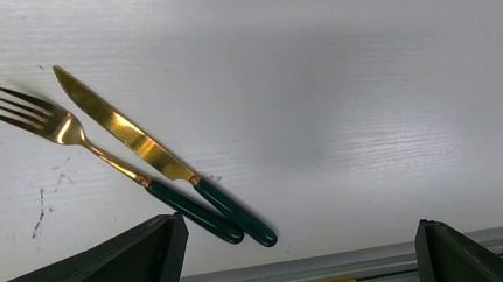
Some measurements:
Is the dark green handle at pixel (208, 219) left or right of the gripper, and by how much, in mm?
Measured left/right from the fingertips, the dark green handle at pixel (208, 219) sits 75 mm left.
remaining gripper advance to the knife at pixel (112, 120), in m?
The along-axis distance from the fingertips to the knife at pixel (112, 120) works out to 0.139 m.
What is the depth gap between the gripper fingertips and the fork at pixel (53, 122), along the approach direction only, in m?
Along the gripper's pointing direction, the fork at pixel (53, 122) lies ahead of the fingertips by 0.130 m.
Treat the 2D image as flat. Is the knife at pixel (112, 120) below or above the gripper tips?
In the 2D image, the knife at pixel (112, 120) is above the gripper tips.
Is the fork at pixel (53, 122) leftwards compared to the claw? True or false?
true
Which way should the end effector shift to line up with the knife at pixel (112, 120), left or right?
The knife at pixel (112, 120) lies to the gripper's left.
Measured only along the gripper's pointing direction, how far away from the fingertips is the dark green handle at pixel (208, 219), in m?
The axial distance from the jaws to the dark green handle at pixel (208, 219) is 0.110 m.
